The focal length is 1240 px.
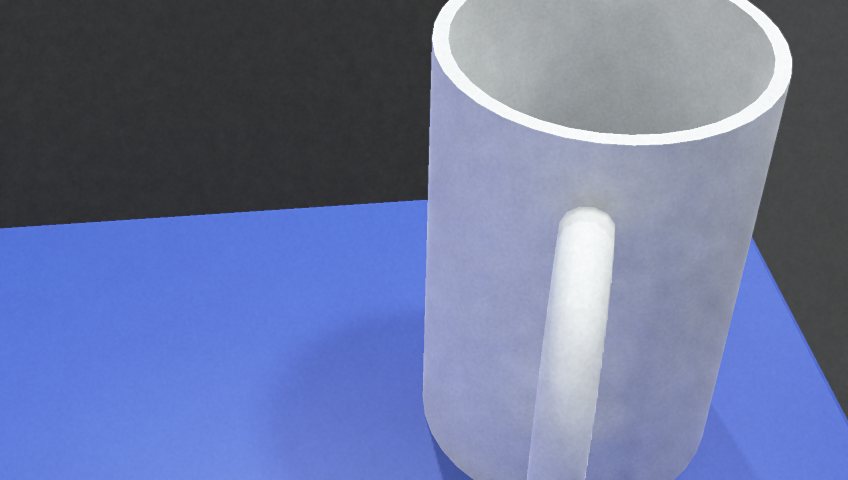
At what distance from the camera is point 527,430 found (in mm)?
255

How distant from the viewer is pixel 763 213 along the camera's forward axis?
1.525 metres

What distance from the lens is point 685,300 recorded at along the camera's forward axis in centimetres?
23.4

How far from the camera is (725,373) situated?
0.988 feet

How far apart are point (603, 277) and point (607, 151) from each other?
22 mm

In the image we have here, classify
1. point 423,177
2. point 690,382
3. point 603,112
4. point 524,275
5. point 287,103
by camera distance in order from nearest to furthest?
point 524,275
point 690,382
point 603,112
point 287,103
point 423,177

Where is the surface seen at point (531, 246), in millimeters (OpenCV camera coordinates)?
(20, 1, 225)

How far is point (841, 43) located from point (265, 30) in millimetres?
1491

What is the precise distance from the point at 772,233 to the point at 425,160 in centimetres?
99.8

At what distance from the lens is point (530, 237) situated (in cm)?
22.3

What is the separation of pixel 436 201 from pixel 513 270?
0.023 m

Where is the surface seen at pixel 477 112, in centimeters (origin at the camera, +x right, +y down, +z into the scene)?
(0.9, -2.2, 21.6)

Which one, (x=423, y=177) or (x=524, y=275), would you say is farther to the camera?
(x=423, y=177)

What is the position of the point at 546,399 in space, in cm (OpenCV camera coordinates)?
(2.0, 2.6, 20.0)

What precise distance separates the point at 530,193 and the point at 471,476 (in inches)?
3.29

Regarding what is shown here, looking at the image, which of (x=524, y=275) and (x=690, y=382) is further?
(x=690, y=382)

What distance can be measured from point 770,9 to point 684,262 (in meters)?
1.795

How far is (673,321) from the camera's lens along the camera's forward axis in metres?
0.236

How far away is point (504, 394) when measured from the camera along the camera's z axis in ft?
0.826

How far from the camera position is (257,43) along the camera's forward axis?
0.538 meters

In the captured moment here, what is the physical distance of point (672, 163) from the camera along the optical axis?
20.9 cm

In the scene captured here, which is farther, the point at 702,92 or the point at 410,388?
the point at 410,388

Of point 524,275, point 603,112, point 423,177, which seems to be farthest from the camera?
point 423,177
